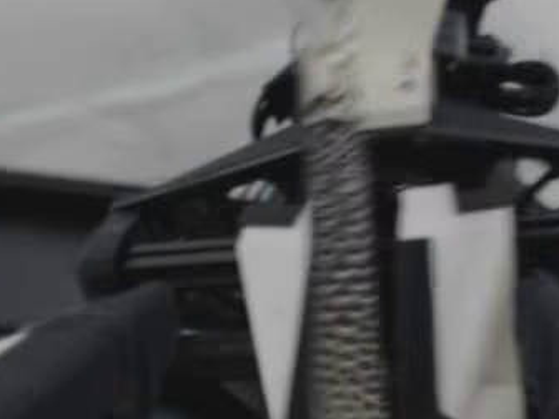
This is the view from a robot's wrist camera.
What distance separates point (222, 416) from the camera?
around 0.56 m
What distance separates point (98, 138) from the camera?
around 0.84 m
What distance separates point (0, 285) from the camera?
around 0.64 m
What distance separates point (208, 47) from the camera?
around 0.89 m
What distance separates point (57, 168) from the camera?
around 0.82 m
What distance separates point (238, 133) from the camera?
around 0.86 m
